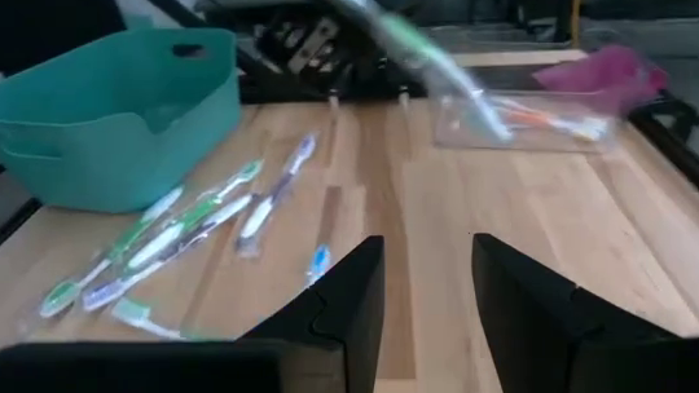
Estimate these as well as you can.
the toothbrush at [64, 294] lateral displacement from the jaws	0.284 m left
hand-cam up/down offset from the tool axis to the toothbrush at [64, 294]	0.156 m down
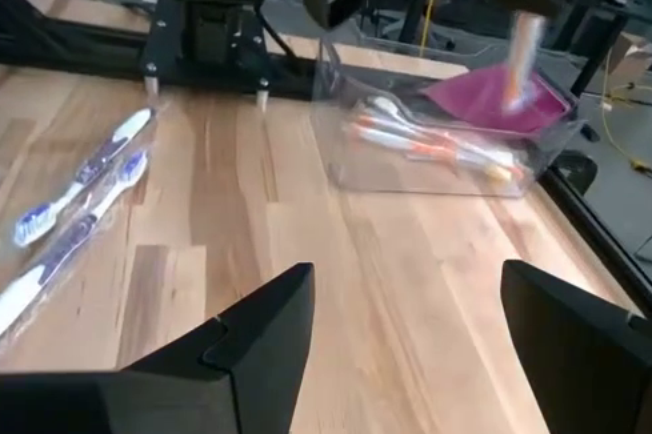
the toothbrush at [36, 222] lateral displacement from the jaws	0.220 m left
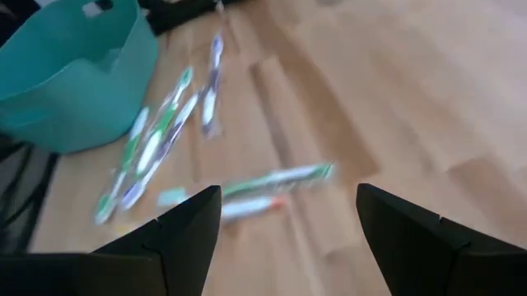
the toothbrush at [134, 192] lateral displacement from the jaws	0.170 m left
